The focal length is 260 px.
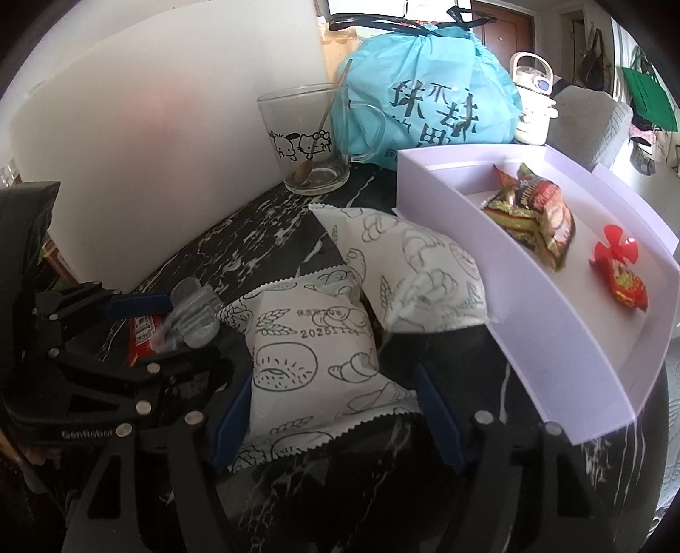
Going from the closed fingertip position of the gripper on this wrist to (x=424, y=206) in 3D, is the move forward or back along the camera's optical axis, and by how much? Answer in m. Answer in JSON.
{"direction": "forward", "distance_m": 0.039}

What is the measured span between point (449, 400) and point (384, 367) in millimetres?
60

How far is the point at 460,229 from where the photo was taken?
138 millimetres

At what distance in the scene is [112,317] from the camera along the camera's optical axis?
137mm

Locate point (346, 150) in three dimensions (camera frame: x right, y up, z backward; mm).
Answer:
(9, 145, -235)

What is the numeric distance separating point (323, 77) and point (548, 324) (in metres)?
0.33

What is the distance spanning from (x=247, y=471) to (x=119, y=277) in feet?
0.71

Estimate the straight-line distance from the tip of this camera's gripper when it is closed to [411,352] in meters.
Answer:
0.04

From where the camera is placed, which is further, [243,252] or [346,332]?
[243,252]

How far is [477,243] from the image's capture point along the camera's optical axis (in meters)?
0.13

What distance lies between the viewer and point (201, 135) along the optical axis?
7.38 inches

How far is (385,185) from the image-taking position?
253 mm

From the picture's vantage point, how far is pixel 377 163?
0.878ft

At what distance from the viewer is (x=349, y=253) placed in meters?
0.13

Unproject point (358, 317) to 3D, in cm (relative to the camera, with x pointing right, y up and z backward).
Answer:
(1.0, -1.0, -11.6)

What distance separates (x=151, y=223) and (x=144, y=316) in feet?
0.31

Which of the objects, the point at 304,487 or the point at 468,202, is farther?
the point at 468,202

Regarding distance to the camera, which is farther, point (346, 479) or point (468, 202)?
point (468, 202)

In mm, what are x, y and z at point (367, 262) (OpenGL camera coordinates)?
(14, 15, -122)

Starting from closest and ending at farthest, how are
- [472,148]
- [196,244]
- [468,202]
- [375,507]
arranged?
1. [375,507]
2. [468,202]
3. [472,148]
4. [196,244]

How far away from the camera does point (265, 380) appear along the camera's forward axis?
92 mm

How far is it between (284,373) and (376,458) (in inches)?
2.52

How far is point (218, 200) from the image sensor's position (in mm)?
238

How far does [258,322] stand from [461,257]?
101 millimetres

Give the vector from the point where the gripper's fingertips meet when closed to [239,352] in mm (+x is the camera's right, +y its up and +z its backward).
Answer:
(-62, 0, -24)

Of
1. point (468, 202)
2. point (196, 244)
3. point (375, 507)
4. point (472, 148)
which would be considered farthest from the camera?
point (196, 244)

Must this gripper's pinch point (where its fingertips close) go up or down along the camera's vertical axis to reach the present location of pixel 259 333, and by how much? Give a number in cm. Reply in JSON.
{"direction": "up", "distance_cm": 2.0}
